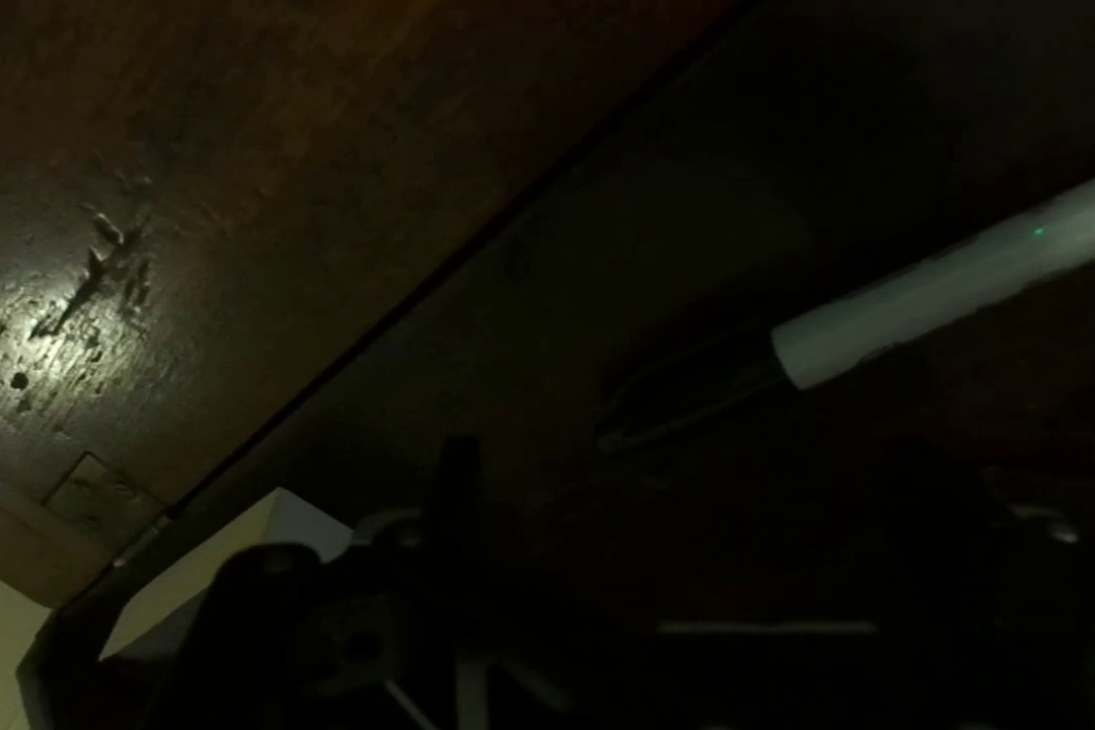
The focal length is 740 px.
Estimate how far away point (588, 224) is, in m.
0.167
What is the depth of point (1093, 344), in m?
0.175
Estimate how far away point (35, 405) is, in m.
0.229
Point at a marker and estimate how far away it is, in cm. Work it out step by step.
Pixel: (977, 269)
Edges: (887, 277), (913, 339)
Size in the image = √((913 − 887)² + (339 − 277)²) = 67 px
Actual size ≈ 1.4 cm
Depth = focal length × actual size ÷ size in the image = 740 × 1.4 ÷ 67 = 15.5 cm
